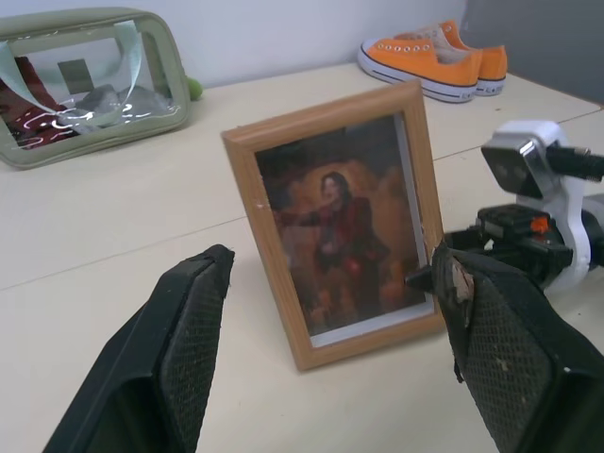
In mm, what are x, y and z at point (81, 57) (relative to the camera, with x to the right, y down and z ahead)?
(-274, -217, 463)

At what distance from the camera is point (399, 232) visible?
0.773ft

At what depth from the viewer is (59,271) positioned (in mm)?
338

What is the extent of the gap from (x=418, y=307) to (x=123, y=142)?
0.442m

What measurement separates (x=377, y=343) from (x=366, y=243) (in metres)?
0.074

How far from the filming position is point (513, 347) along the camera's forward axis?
0.214ft

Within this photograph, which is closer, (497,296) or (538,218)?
(497,296)

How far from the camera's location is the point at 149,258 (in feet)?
1.144

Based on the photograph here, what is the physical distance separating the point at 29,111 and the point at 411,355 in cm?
49.0

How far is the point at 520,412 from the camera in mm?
64

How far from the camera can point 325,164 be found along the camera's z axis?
21.6 centimetres

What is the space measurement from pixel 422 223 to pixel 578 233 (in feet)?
0.306

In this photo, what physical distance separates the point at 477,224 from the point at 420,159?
0.095 metres

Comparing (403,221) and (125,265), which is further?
(125,265)

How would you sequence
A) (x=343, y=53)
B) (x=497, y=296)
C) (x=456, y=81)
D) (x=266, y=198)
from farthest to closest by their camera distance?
(x=343, y=53)
(x=456, y=81)
(x=266, y=198)
(x=497, y=296)

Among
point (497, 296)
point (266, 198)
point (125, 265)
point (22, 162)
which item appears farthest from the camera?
point (22, 162)

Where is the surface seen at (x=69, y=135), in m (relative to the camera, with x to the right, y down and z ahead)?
(-0.293, -0.120, 0.469)

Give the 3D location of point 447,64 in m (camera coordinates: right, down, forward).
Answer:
(0.256, -0.287, 0.640)

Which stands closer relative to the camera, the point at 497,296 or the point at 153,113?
the point at 497,296

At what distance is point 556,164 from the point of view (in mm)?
213

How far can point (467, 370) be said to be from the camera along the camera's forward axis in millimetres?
83

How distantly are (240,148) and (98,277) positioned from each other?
21.4 centimetres

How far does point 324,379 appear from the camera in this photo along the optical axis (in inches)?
10.16
